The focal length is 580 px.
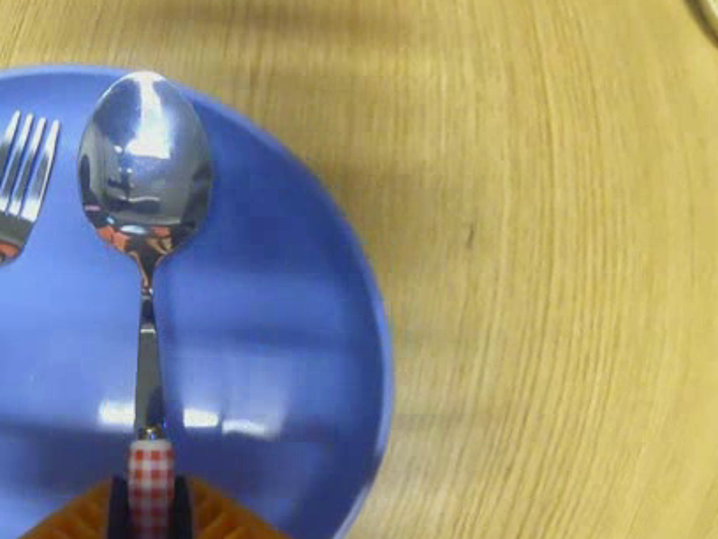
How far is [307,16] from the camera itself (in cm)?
20.3

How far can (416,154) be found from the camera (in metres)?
0.204

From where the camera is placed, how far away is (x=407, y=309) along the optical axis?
0.638 ft

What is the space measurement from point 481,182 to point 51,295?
0.509 ft

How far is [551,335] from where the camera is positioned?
0.208 metres

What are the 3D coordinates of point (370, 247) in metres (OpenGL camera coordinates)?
(0.004, 0.008, -0.194)

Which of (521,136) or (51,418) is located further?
(521,136)

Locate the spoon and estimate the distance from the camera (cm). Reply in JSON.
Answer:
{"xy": [146, 178], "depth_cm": 15.0}

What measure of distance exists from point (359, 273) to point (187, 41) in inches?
4.58

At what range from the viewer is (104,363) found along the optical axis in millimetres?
161

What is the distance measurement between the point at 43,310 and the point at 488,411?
15.5cm

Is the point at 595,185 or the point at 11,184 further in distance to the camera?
the point at 595,185

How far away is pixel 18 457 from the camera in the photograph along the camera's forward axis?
5.90 inches

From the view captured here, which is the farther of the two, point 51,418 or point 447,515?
point 447,515

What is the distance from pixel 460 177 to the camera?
207 millimetres

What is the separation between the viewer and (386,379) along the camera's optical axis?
163 mm

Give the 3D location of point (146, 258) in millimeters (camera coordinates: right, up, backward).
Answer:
(-60, 4, -155)

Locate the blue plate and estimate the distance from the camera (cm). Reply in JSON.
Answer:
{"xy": [278, 302], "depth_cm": 17.3}

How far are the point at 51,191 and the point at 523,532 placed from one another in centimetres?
22.2
